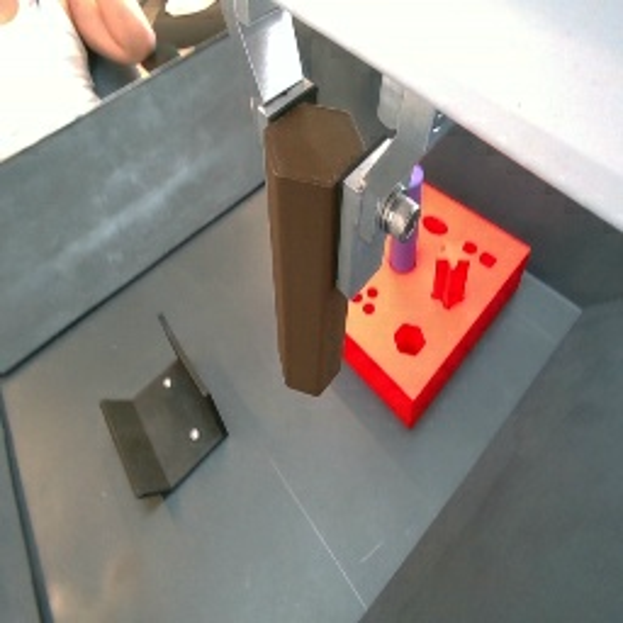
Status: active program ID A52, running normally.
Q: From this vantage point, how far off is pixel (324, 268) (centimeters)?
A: 13.1
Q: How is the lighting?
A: The scene is brightly lit, with the top left looking washed out.
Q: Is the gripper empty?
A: No, it isn't.
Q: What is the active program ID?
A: The active program ID is A52.
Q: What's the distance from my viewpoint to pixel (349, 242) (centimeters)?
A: 11.8
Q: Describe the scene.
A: A metal gripper holds a brown hexagonal peg above a grey surface with raised sides. A red block with variously shaped holes and a purple peg sits to the right, and a black bent bracket lies to the left. Part of a person is visible at the top left.
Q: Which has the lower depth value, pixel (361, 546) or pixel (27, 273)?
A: pixel (361, 546)
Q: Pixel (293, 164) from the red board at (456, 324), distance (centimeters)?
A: 36.8
